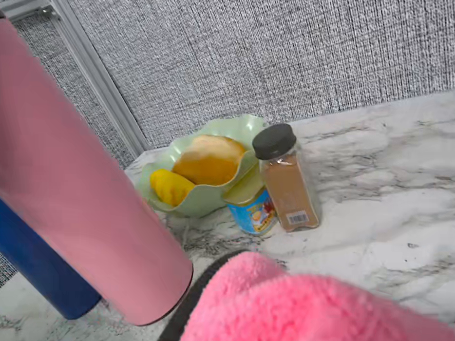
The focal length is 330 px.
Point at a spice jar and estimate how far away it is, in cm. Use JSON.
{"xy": [276, 144], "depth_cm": 31.6}
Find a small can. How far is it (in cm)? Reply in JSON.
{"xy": [250, 203], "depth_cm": 37.3}
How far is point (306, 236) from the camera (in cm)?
36.0
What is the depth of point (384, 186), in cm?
36.5
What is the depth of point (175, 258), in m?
0.249
